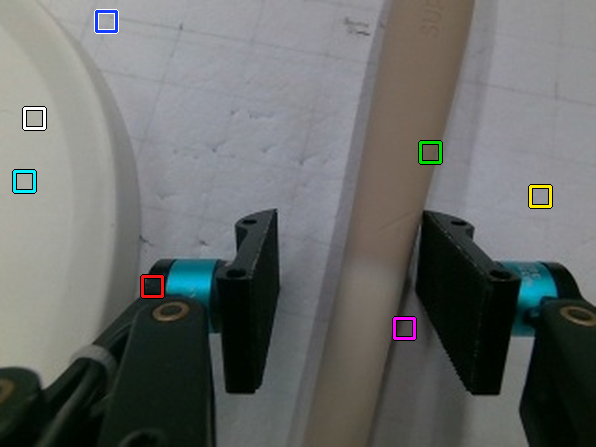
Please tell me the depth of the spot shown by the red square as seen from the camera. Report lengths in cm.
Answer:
About 7.6 centimetres
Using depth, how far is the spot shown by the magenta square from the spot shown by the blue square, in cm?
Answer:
About 13.3 centimetres
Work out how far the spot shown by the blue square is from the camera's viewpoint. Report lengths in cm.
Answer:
About 13.3 centimetres
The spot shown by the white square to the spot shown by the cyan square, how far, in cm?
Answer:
About 1.9 centimetres
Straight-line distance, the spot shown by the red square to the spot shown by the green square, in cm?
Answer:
About 7.1 centimetres
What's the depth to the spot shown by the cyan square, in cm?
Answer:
About 11.0 centimetres
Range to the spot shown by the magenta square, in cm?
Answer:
About 10.7 centimetres
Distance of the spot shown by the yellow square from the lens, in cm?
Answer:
About 11.4 centimetres
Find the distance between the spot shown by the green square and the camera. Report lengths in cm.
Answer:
About 9.9 centimetres
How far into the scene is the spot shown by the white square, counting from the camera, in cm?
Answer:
About 11.4 centimetres
